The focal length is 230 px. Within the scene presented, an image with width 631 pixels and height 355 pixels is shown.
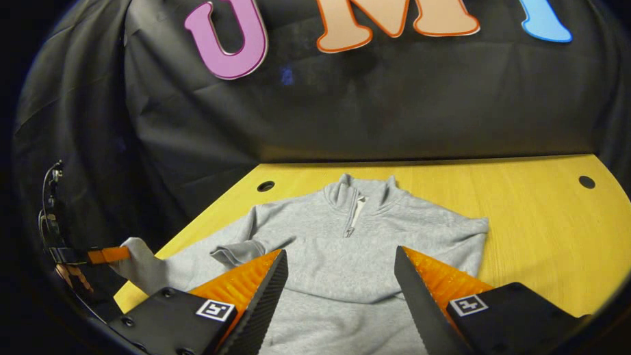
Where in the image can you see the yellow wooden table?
(537, 230)

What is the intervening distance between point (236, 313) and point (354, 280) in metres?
0.243

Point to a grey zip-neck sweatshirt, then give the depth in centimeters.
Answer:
(339,299), 25.5 centimeters

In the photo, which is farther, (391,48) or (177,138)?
(177,138)

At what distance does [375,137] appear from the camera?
1.773ft

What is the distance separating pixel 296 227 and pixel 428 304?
0.385 m

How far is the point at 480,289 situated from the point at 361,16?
1.767ft

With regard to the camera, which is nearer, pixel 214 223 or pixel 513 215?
pixel 513 215

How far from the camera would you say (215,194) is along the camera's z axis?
83.7 centimetres

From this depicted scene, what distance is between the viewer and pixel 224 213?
22.49 inches

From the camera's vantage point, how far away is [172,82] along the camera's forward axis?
59.6 cm

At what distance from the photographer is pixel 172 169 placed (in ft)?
2.546

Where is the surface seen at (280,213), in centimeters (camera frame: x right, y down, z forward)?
(-8.1, 9.4, 50.1)

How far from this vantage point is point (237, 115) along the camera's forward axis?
2.120 feet

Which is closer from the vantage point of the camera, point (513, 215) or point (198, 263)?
point (513, 215)

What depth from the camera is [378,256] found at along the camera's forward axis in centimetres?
31.0

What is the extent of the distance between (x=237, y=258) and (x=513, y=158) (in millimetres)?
682

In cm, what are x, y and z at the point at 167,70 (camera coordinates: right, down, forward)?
(-55.0, -41.0, 56.4)

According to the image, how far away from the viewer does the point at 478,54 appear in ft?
0.988
